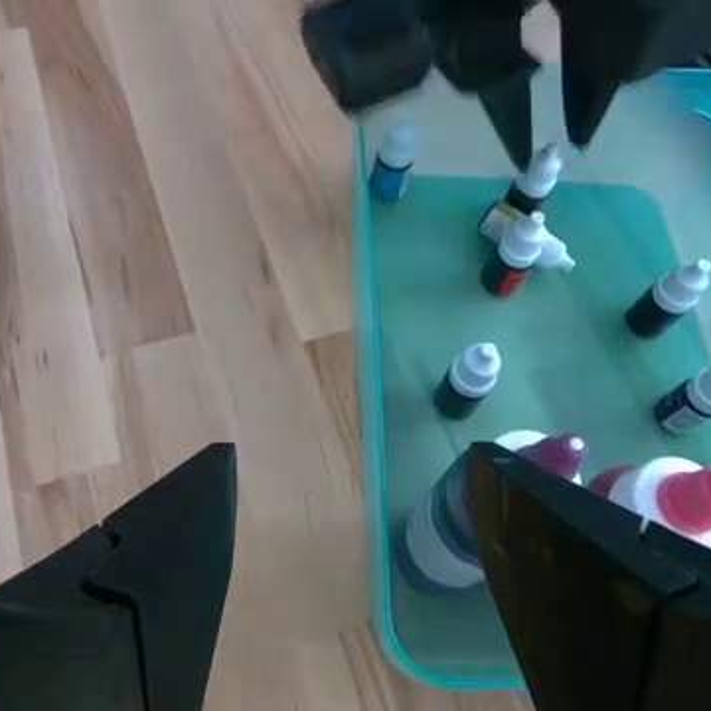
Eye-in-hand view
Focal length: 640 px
Question: If a crop mistakenly cut the tray near <676, 194> out of the photo, which half was kept, right or left?
A. right
B. left
Answer: B

Question: If the next step is grabbing the bottle near <708, 394>, which way, right or left in the camera image, should the gripper head?
A. right
B. left
Answer: A

Question: Which direction in the picture, left or right, would the bottle near <708, 394> travel if it were pushed directly toward the gripper?
A. left
B. right
Answer: A

